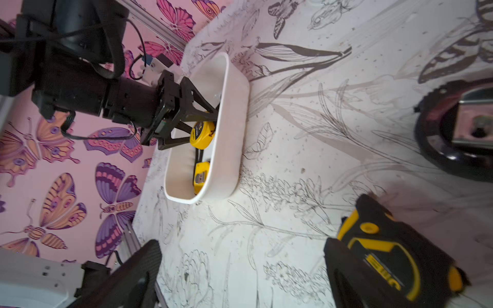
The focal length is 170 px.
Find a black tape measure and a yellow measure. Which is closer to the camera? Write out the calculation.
Black tape measure: at (392, 263), depth ≈ 11.0 cm
Yellow measure: at (204, 128), depth ≈ 29.2 cm
Depths: 11.0 < 29.2
Closer to the camera: black tape measure
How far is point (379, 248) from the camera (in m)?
0.117
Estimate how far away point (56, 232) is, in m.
0.562
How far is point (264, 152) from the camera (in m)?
0.261
